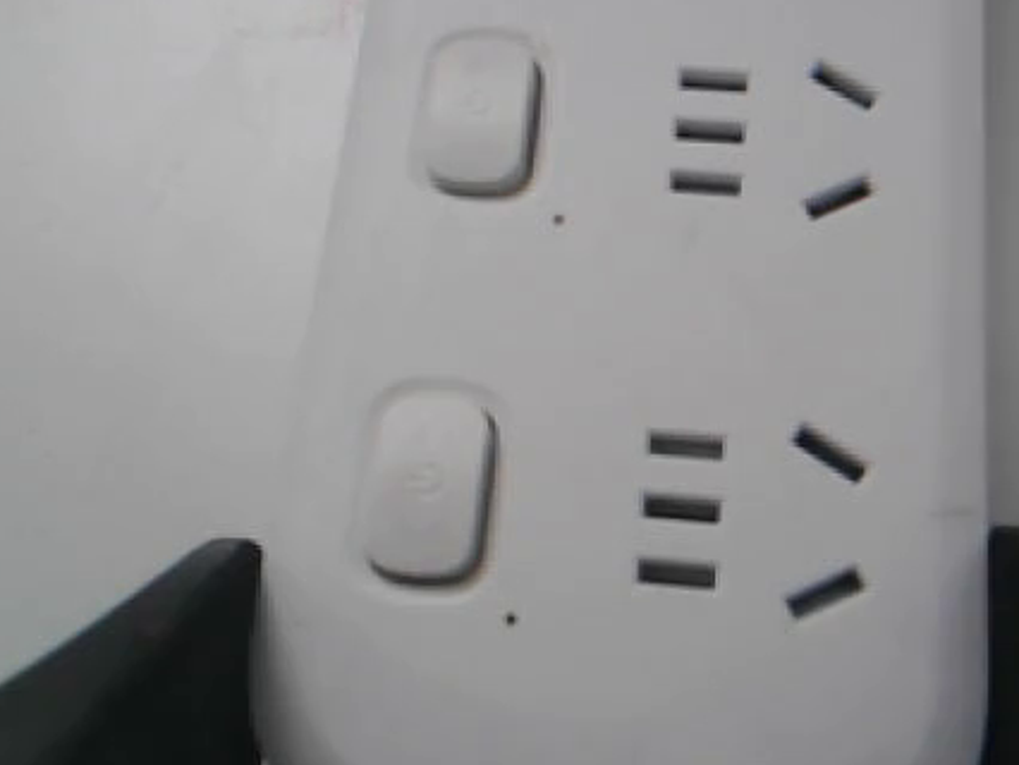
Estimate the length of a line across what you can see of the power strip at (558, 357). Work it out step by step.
Physical size ≈ 6.2 cm
Opposite edges: (309, 357), (981, 357)
Size in pixels = 981 − 309 = 672 px
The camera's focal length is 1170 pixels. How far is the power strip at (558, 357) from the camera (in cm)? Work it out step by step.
Depth = focal length × physical size / size in pixels = 1170 × 6.2 / 672 = 10.8 cm
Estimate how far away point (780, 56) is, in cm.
11.8
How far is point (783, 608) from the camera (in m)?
0.101
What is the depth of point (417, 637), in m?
0.101
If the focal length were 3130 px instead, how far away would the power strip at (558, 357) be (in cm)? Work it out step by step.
Depth = focal length × physical size / size in pixels = 3130 × 6.2 / 672 = 28.9 cm
